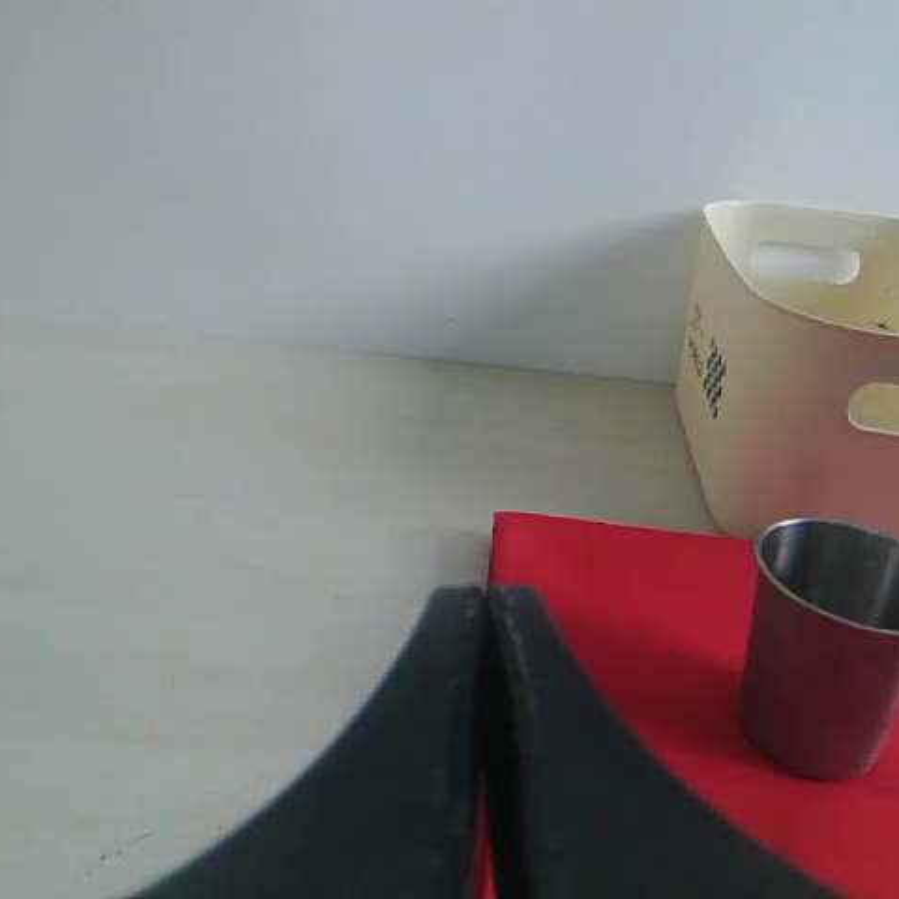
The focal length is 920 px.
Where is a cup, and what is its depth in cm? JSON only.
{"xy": [843, 647], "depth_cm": 32.6}
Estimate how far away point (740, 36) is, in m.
0.594
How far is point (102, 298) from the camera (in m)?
0.695
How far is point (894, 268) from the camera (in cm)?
65.1
